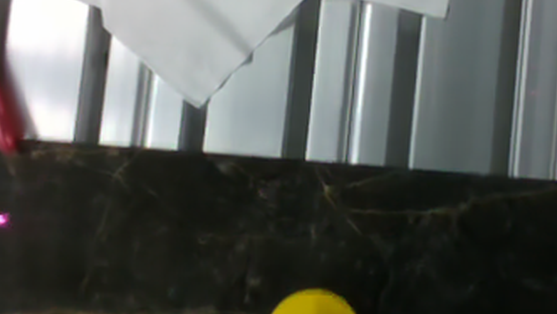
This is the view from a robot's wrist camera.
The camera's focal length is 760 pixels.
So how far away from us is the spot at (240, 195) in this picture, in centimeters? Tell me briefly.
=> In this image, the depth of the spot at (240, 195) is roughly 28.9 centimeters.
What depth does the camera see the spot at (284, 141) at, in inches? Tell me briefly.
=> In this image, the depth of the spot at (284, 141) is roughly 11.4 inches.
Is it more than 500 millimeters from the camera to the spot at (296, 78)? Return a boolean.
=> false
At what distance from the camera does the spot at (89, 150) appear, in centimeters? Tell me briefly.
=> From the viewpoint of this photo, the spot at (89, 150) is 29.2 centimeters away.
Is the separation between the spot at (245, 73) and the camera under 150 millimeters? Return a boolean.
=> false
